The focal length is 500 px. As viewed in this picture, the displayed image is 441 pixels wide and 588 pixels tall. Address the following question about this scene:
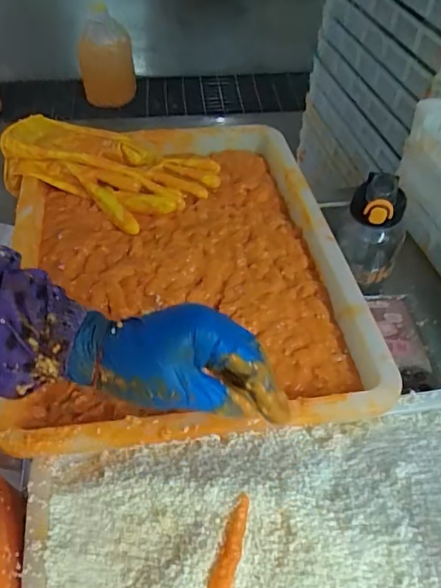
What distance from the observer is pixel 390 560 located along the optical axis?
356mm

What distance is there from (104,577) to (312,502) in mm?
176

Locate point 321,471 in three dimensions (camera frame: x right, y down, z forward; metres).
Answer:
(0.083, 0.149, 0.423)

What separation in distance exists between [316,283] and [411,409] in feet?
0.638

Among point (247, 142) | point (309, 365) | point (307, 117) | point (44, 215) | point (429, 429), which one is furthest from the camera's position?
point (307, 117)

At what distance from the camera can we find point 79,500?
42.5 centimetres

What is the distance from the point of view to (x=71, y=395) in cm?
51.0

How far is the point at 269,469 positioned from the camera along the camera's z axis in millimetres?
416

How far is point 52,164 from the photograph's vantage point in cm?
78.5

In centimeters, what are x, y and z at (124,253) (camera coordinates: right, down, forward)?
(-12.9, -5.4, 65.9)

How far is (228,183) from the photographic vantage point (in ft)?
2.614

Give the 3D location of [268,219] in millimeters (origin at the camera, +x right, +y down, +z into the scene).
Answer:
(66, -108, 727)

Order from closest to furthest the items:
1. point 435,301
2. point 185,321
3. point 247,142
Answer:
1. point 185,321
2. point 435,301
3. point 247,142

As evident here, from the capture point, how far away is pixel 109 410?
1.623 ft

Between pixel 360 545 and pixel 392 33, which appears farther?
pixel 392 33

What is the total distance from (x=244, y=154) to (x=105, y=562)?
0.699m

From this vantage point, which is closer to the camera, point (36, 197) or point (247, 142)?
point (36, 197)

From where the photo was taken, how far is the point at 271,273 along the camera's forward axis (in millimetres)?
640

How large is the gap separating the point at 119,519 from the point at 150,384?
0.514ft

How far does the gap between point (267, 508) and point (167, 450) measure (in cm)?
10.7

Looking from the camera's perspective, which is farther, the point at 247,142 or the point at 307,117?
the point at 307,117

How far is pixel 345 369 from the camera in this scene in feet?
1.784

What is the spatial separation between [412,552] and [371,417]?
0.150 metres
